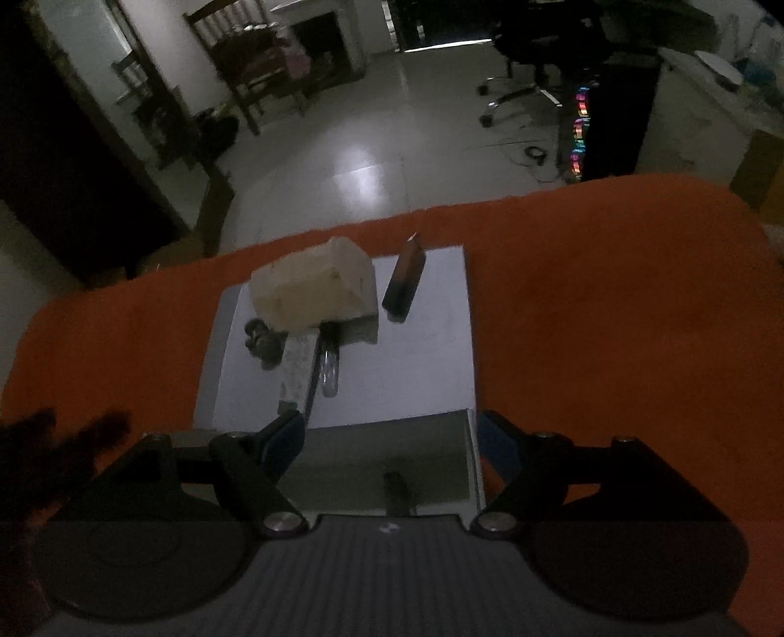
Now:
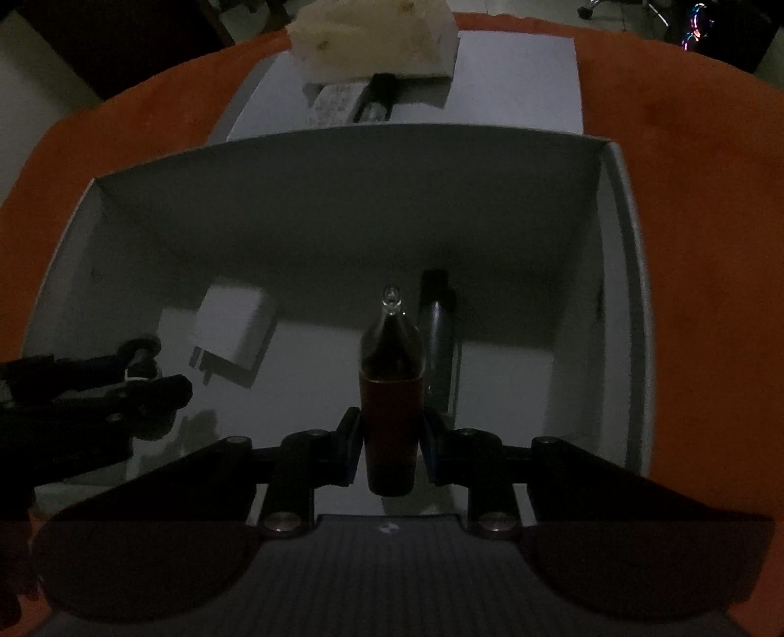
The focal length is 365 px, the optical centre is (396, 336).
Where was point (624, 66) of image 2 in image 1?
[506, 248]
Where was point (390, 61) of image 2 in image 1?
[330, 313]
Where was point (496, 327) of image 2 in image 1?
[434, 500]
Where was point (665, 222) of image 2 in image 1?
[540, 394]
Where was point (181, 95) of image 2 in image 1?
[160, 309]
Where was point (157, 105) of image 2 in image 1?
[139, 316]
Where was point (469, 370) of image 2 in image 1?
hidden
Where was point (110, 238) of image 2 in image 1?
hidden
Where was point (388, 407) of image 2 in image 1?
hidden
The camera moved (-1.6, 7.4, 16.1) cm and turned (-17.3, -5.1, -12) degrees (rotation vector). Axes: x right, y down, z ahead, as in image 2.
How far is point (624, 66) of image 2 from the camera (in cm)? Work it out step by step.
Same point in image 1: (506, 248)
Lens distortion: too large to triangulate
Estimated depth ~ 25.3 cm
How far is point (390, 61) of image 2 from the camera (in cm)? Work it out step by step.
Same point in image 1: (330, 313)
Lens distortion: too large to triangulate
Estimated depth ~ 25.4 cm
